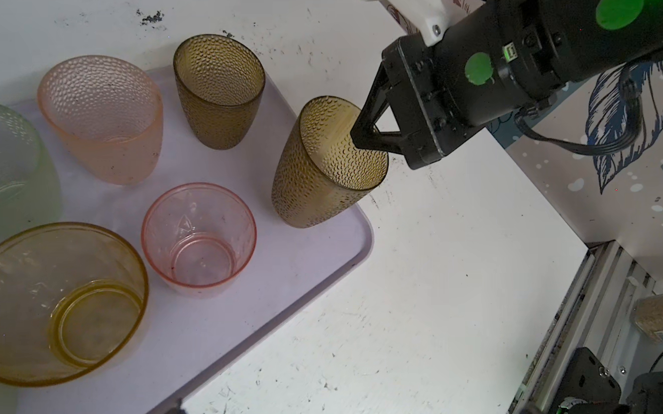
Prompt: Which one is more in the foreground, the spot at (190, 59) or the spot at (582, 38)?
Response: the spot at (582, 38)

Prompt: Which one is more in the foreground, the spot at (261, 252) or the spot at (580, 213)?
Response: the spot at (261, 252)

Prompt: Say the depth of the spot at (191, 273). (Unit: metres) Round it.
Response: approx. 0.30 meters

